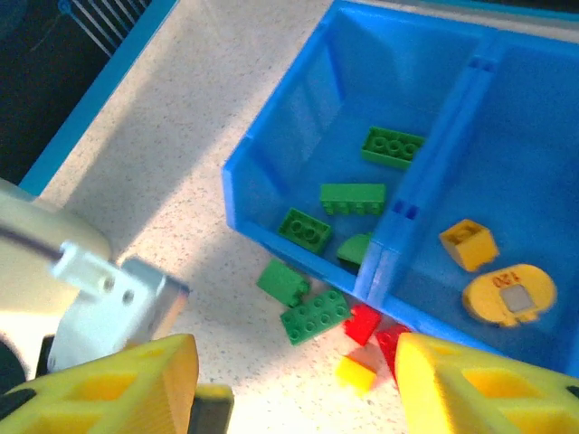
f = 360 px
Operator: Suppose the photo is turned upside down. Does the small green lego at column 391, row 148 end up nearer the bottom than the yellow brick at column 467, row 241?
Robot: yes
Operator: Would cropping away the right half of this picture keep the yellow brick at column 467, row 241 in view?
Robot: no
Operator: The small green lego at column 391, row 148 never gets reached by a sideways scan starting at the image centre if the scan goes which way, left or right?
Robot: left
Operator: Does moving the small green lego at column 391, row 148 to the image centre require increasing its x-coordinate?
Robot: no
